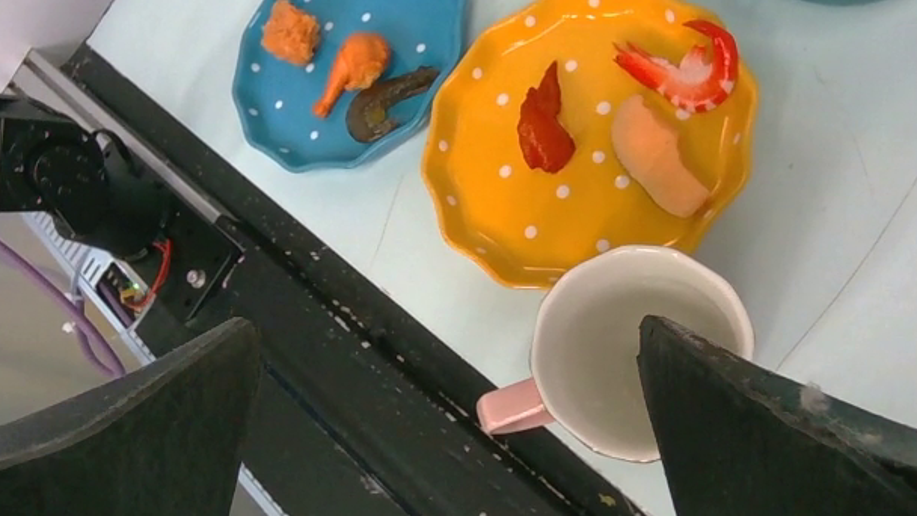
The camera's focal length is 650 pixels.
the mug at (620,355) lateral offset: Right by 7.6 centimetres.
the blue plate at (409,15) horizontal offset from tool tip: Left by 3.0 centimetres.
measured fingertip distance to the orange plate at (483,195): 26.4 centimetres.
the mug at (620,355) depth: 28.6 centimetres.
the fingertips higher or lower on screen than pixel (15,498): Higher.
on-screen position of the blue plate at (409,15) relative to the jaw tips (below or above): Above.
